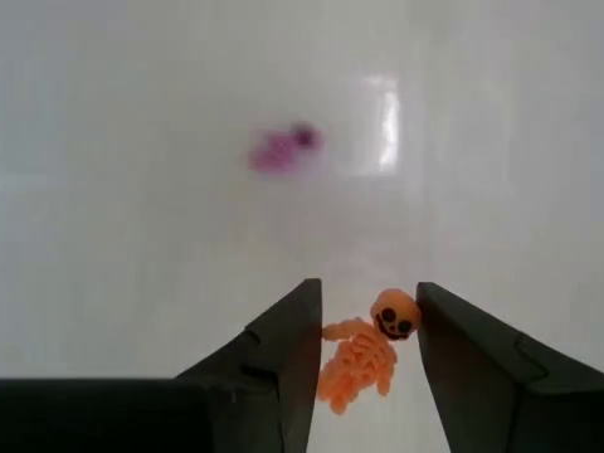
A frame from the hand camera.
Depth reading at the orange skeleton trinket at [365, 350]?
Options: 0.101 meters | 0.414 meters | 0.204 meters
0.101 meters
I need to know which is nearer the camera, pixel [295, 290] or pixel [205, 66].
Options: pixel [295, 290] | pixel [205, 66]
pixel [295, 290]
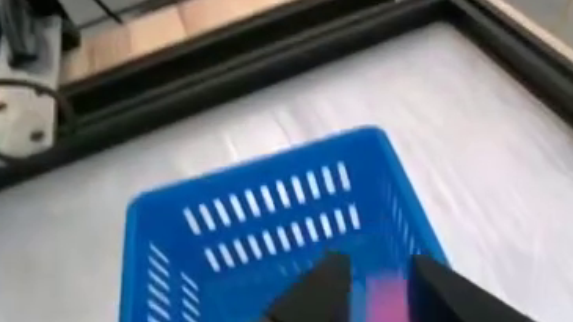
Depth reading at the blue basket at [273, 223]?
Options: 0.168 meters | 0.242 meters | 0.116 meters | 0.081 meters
0.242 meters
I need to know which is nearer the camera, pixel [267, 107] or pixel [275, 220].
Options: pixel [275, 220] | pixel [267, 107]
pixel [275, 220]
